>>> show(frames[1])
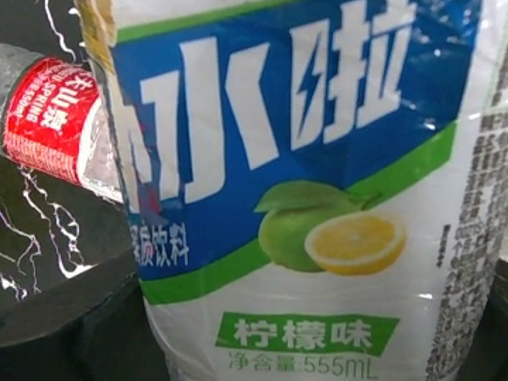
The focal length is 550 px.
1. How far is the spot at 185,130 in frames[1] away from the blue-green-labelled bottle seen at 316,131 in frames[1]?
1.5 centimeters
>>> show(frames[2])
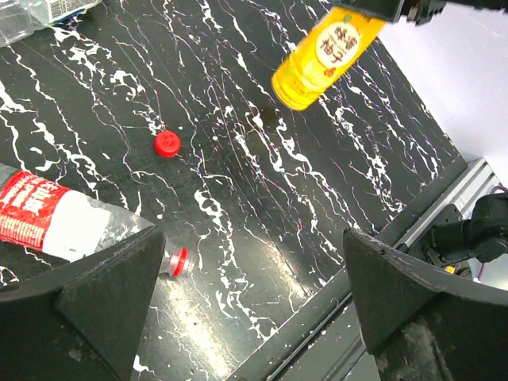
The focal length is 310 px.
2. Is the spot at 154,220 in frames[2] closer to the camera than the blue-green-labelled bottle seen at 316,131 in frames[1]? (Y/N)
N
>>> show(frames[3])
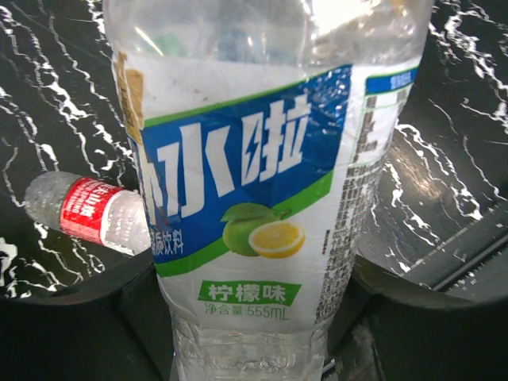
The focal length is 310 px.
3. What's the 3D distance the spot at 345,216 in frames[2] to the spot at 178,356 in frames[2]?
30.9 centimeters
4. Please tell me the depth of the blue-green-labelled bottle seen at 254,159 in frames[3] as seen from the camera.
6.1 centimeters
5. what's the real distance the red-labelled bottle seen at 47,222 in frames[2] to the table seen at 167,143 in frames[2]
16.5 centimeters
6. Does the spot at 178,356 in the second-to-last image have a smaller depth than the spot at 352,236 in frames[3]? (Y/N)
N
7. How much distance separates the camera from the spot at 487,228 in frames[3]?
36.2 centimeters
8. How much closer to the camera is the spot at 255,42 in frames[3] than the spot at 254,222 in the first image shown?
2.0 centimeters
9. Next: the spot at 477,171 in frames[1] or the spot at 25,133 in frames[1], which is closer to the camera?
The spot at 477,171 in frames[1]
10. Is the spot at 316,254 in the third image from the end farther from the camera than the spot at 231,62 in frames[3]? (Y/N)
Y
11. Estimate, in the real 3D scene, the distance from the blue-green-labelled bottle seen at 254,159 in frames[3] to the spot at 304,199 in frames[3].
1.4 centimeters
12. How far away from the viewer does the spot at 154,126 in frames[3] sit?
5.9 centimeters
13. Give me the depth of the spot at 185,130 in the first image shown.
6.5 centimeters
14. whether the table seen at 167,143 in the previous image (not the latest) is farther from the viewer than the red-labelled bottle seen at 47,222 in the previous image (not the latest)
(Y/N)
Y
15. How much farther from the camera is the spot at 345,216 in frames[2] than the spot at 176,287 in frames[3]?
40.9 centimeters
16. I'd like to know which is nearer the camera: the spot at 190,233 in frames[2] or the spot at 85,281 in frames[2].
The spot at 85,281 in frames[2]
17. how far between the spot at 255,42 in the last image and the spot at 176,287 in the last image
6.2 centimeters
